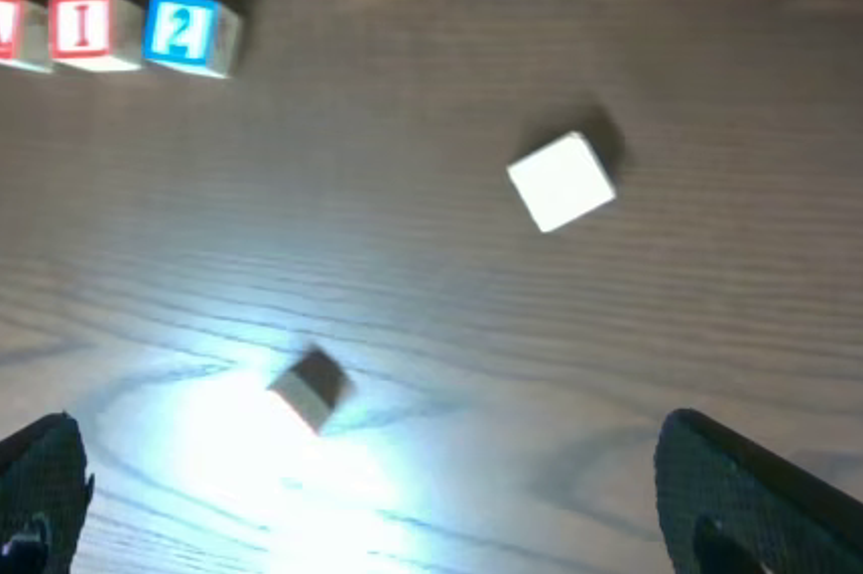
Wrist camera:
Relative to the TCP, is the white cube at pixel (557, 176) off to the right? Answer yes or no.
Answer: yes
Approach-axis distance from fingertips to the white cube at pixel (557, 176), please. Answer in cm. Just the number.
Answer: 17.1
